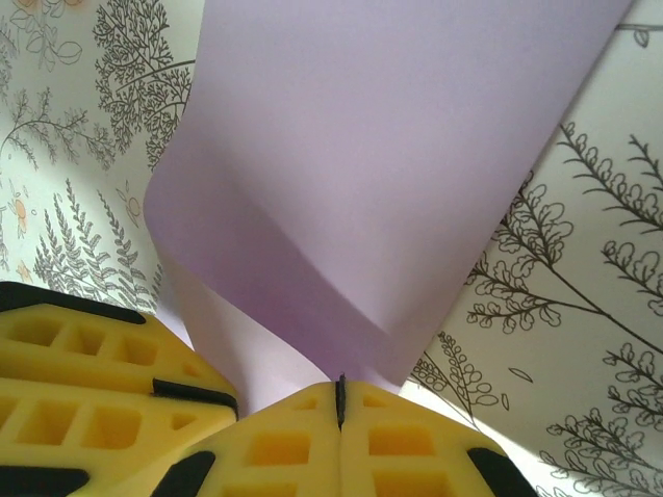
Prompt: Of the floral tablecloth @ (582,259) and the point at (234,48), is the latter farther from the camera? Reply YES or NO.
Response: YES

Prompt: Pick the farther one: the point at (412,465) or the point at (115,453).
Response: the point at (115,453)

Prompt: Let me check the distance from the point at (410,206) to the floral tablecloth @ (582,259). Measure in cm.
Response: ~3.5cm

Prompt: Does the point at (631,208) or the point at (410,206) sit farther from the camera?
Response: the point at (410,206)

